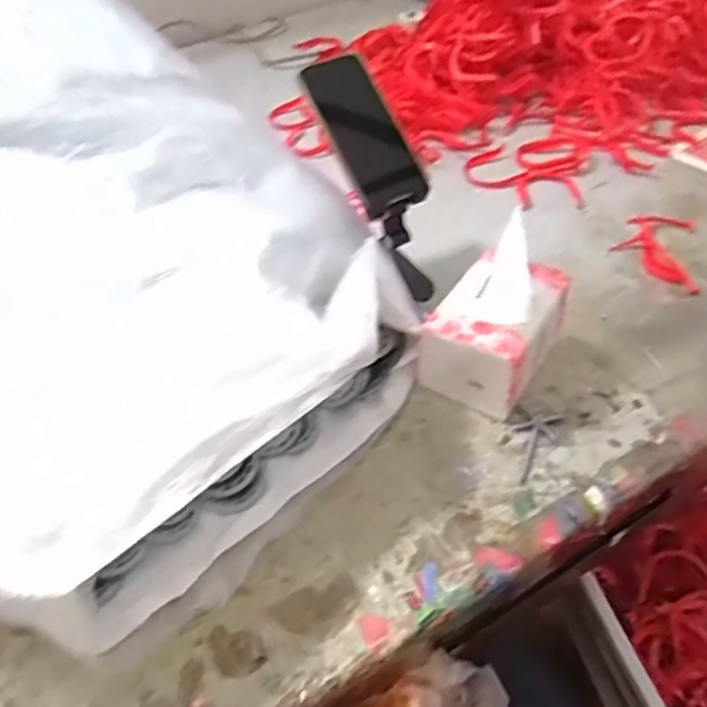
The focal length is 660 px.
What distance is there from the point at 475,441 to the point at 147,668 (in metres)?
0.321

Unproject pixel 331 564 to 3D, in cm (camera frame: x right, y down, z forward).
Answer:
(-1.7, 16.4, 51.2)

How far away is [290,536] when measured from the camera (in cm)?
53.3

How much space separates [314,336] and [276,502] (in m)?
0.144

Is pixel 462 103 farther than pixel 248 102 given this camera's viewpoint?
No

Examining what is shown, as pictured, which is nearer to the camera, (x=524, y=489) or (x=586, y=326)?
(x=524, y=489)

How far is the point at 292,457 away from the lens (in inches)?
23.08

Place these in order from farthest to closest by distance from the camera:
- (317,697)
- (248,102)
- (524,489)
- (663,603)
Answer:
(248,102), (663,603), (524,489), (317,697)

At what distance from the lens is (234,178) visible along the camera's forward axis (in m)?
0.616

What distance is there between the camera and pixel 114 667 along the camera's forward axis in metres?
0.460

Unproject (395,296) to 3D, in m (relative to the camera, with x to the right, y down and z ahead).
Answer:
(0.039, -0.053, 0.622)

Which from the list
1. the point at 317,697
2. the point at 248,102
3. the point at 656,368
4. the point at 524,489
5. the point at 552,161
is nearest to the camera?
the point at 317,697

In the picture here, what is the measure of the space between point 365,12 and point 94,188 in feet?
3.950

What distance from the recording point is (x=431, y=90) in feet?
3.244

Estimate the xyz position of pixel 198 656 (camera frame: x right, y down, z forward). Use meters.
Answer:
(-0.110, 0.215, 0.470)

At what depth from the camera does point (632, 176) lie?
35.07 inches

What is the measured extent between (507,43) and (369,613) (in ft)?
2.794

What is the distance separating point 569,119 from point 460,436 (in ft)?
2.020

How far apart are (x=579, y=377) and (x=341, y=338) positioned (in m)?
0.260

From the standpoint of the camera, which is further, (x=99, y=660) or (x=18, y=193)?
(x=18, y=193)

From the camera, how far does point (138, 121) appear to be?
0.616 meters

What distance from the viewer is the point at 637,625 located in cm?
74.5

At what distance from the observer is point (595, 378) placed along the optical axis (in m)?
0.636
